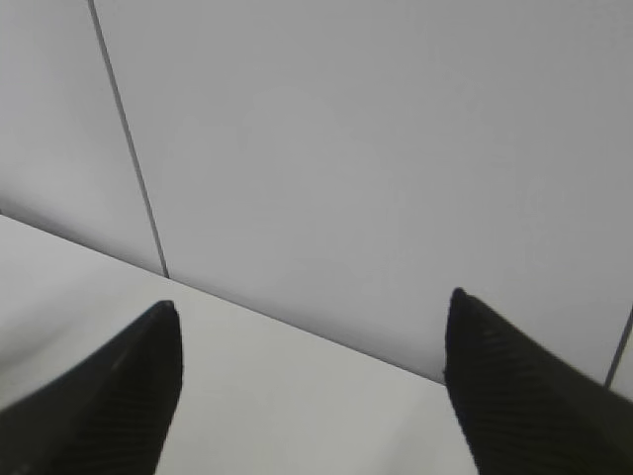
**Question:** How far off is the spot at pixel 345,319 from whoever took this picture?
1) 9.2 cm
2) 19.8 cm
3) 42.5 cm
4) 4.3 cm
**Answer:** 3

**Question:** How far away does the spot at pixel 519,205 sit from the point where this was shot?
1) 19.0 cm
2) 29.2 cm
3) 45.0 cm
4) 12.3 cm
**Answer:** 2

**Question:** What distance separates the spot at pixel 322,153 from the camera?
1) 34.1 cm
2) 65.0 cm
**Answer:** 1

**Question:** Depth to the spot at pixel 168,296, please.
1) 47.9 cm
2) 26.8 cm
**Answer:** 1

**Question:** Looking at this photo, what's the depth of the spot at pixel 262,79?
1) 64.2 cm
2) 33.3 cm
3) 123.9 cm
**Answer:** 2

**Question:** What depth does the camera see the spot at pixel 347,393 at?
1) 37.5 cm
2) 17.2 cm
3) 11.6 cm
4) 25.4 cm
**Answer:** 1

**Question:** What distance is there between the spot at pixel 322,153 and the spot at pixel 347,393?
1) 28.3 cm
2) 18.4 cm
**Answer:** 2

